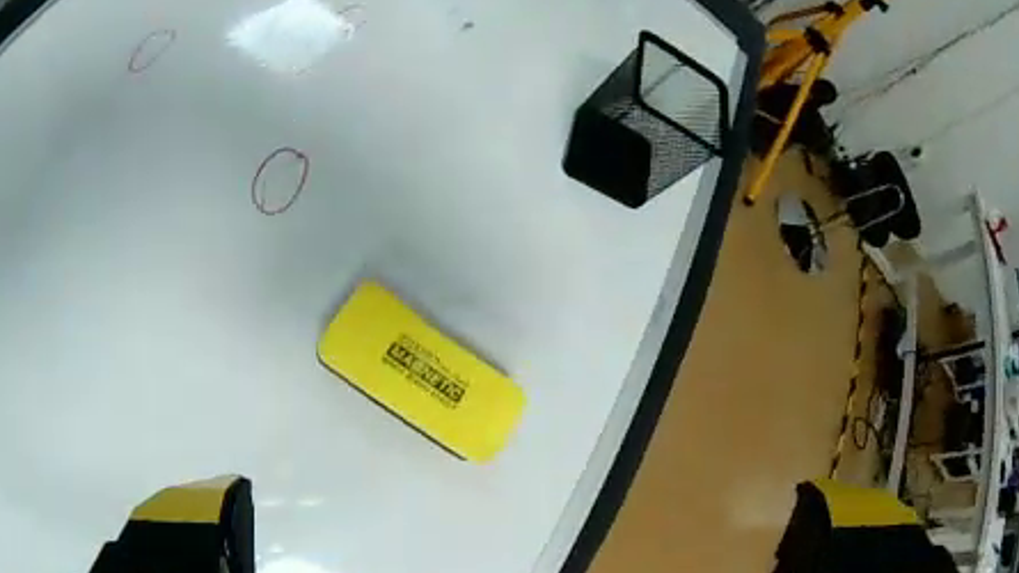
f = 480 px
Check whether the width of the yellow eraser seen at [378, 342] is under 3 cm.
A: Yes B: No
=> B
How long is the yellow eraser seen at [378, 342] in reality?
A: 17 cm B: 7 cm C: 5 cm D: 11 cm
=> D
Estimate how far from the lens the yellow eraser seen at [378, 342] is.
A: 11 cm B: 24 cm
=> B
